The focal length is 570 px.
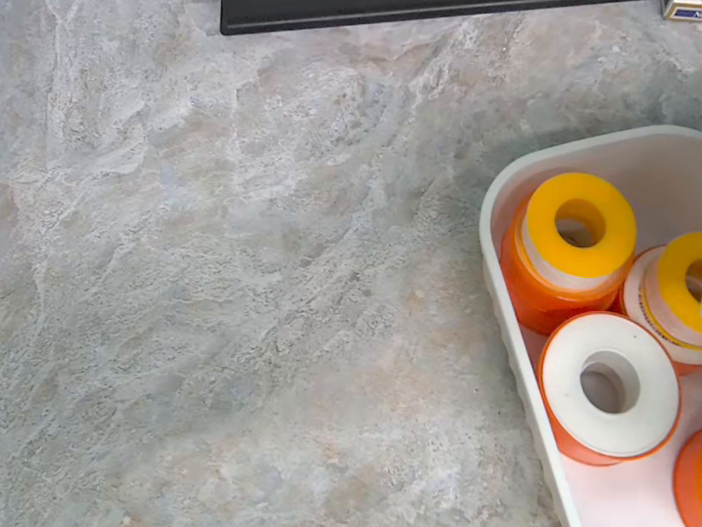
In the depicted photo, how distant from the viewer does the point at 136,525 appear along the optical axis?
1.105 ft

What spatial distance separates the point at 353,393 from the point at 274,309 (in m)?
0.072

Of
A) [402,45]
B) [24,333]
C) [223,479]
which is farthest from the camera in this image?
[402,45]

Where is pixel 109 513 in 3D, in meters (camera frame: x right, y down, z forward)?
(-0.136, 0.132, 0.341)

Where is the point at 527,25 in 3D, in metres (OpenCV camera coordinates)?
(0.140, -0.176, 0.438)

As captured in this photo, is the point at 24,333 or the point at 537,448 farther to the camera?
the point at 24,333

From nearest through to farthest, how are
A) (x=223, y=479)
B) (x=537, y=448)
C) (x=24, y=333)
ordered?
(x=537, y=448) < (x=223, y=479) < (x=24, y=333)

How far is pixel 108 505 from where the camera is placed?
34.2cm

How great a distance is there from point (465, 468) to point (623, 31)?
0.331 m

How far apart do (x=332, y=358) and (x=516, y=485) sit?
0.415 ft

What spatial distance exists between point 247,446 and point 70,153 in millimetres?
240

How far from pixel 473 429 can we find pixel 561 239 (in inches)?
4.63

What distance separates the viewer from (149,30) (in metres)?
0.463

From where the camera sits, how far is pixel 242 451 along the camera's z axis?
0.345 metres

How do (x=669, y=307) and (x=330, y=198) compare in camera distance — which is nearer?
(x=669, y=307)

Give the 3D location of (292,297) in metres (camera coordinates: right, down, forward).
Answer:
(-0.037, 0.020, 0.374)

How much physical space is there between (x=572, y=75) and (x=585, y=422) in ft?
0.823

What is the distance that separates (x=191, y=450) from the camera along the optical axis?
0.348 m

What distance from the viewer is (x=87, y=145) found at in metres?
0.429

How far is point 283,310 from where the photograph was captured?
372mm

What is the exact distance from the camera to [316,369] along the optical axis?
1.174ft

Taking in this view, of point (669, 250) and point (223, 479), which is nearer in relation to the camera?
point (669, 250)

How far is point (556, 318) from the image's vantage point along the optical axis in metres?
0.328
